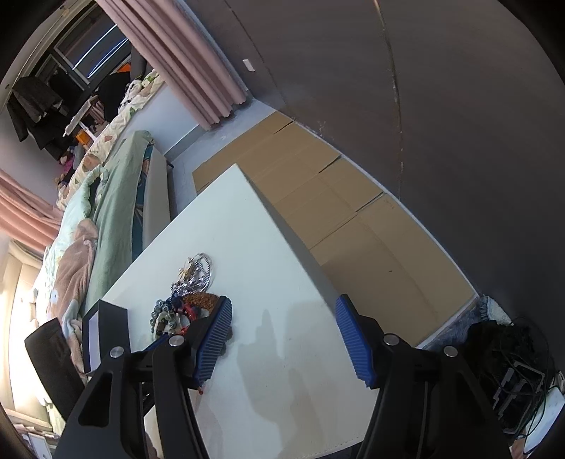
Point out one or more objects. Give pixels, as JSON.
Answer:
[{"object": "bed", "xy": [88, 226]}]

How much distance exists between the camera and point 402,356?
64 millimetres

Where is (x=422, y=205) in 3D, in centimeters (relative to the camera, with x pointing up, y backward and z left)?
(10.5, -51.8, -39.9)

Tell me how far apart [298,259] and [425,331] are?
49.4 cm

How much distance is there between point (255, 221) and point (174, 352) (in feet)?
0.620

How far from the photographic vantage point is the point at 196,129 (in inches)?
58.63

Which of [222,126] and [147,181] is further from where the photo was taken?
[222,126]

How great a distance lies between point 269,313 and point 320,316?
0.160ft

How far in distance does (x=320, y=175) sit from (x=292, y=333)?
2.488 ft

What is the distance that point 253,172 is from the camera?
40.24 inches

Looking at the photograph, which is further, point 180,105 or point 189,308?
point 180,105

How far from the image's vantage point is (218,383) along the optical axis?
0.181m

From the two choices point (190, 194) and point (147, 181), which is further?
point (190, 194)

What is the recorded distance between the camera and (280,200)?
0.862 meters

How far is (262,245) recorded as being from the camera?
0.226 m

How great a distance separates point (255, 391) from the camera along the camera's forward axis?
0.163 m

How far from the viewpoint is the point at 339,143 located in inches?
30.95

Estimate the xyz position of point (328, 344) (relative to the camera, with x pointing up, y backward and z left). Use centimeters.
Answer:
(-8.0, -15.6, -3.6)
